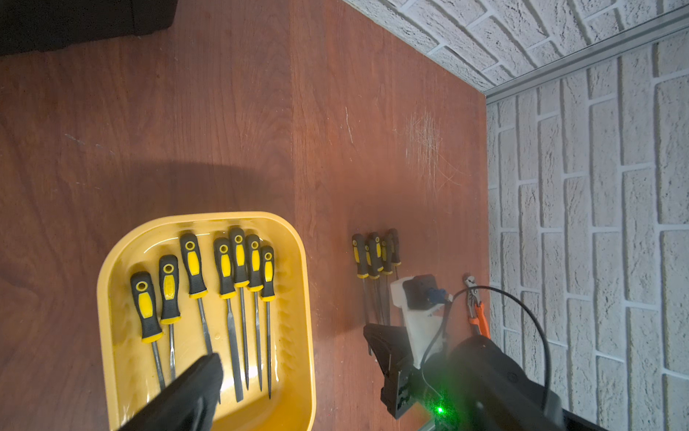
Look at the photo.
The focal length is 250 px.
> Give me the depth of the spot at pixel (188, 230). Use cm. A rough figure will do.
It's 25 cm away.
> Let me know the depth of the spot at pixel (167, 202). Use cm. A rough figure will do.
Roughly 25 cm from the viewpoint.
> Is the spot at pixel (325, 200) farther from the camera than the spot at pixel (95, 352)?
yes
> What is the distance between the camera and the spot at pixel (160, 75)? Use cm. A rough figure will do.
Approximately 25 cm.
